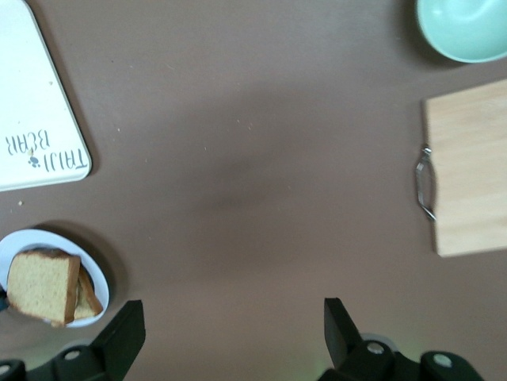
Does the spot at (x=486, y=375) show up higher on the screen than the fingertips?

no

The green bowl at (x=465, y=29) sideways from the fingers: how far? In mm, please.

249 millimetres to the right

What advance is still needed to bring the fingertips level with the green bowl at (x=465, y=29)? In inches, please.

approximately 7.9 inches

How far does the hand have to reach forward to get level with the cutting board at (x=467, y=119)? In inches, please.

approximately 8.9 inches

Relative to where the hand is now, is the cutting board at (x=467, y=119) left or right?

right

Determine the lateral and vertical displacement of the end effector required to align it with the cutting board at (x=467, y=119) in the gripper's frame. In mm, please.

276 millimetres to the right, 124 millimetres up

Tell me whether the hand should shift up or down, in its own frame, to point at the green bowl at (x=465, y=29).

up

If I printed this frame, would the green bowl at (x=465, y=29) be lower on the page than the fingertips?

no

